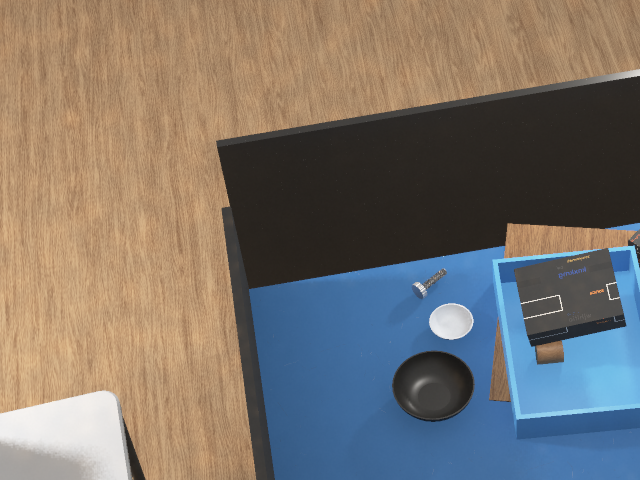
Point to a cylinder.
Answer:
(549, 353)

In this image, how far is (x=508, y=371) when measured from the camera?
3216 mm

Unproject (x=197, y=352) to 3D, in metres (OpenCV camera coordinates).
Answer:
(-0.322, 0.296, 4.185)

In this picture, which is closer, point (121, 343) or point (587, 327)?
point (587, 327)

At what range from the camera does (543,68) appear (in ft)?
15.441

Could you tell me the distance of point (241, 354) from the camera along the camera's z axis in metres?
3.046

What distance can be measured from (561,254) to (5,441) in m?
1.285

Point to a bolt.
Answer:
(427, 284)

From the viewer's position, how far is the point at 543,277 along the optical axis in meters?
3.258

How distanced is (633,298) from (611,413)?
0.337m

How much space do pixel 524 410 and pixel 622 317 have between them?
0.272 metres

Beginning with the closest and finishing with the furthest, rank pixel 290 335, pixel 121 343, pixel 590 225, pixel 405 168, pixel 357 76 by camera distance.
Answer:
1. pixel 290 335
2. pixel 405 168
3. pixel 590 225
4. pixel 121 343
5. pixel 357 76

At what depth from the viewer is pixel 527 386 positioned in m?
3.251

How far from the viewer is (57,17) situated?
16.587 ft

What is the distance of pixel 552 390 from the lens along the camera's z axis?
127.53 inches

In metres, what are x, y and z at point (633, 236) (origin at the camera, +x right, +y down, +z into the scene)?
(0.666, -0.007, 3.381)

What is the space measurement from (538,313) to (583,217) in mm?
761

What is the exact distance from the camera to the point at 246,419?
4.040m

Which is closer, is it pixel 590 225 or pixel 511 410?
pixel 511 410
